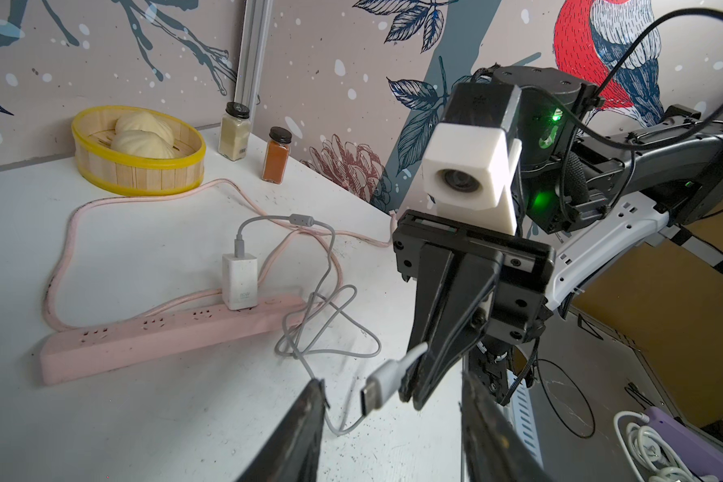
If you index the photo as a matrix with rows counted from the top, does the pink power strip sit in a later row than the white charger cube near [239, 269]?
yes
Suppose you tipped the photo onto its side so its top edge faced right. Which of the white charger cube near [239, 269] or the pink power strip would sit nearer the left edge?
the pink power strip
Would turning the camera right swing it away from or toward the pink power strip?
away from
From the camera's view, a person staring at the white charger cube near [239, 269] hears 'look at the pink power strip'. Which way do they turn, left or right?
left
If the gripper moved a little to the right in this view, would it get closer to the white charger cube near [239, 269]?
no
